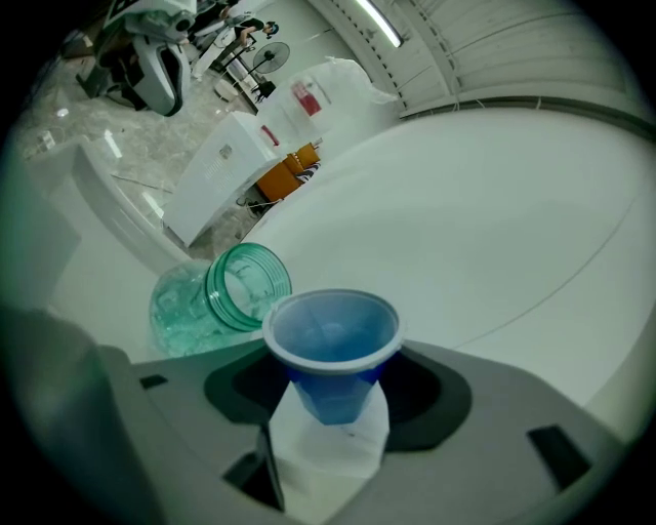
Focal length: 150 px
distance from camera to the cup at (331, 342) (millimeters)	103
the jar at (221, 298) camera range (millimeters)	89
distance camera to the point at (425, 239) (millimeters)	193
the point at (249, 346) camera range (millimeters)	68
